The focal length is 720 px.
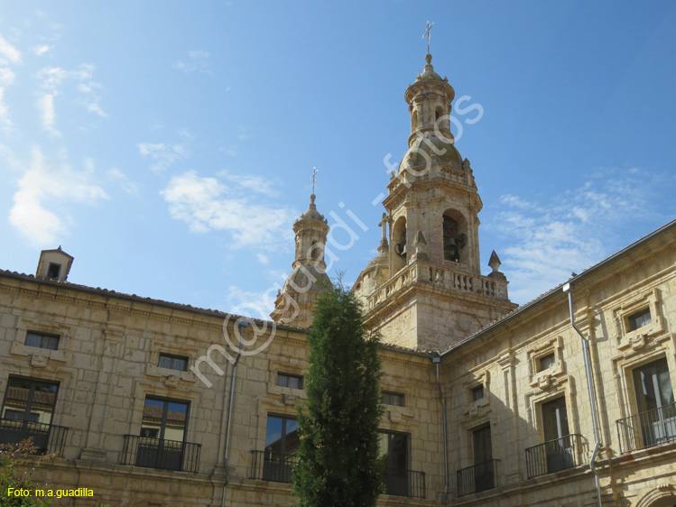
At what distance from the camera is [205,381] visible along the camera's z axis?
1890cm

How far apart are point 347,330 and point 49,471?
7.57 meters

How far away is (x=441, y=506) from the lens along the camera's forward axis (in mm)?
19955

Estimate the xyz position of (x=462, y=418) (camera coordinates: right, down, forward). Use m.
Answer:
(3.52, 4.65, 20.47)

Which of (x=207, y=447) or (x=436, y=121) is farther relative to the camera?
(x=436, y=121)

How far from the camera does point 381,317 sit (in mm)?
27220

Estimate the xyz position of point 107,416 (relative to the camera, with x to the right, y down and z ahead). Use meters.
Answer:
(-5.60, 3.97, 17.64)

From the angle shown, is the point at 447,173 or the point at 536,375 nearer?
the point at 536,375

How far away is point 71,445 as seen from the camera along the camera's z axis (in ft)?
55.7

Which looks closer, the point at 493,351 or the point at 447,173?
the point at 493,351

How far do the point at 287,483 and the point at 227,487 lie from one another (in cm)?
159

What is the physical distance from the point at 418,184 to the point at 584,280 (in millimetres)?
12311

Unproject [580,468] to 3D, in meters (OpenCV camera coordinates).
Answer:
(5.20, 4.61, 15.50)

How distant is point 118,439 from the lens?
17.5 meters

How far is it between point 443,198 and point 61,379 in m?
15.8

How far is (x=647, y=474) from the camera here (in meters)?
14.0

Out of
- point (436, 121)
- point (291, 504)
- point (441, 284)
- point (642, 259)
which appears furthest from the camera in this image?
point (436, 121)

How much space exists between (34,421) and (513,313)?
11.9 meters

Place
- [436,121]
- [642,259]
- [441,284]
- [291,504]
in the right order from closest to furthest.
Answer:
[642,259]
[291,504]
[441,284]
[436,121]

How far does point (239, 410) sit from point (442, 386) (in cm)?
629

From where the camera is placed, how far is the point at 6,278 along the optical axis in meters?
17.6

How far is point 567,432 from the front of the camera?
54.9ft

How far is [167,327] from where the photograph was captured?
19107 millimetres
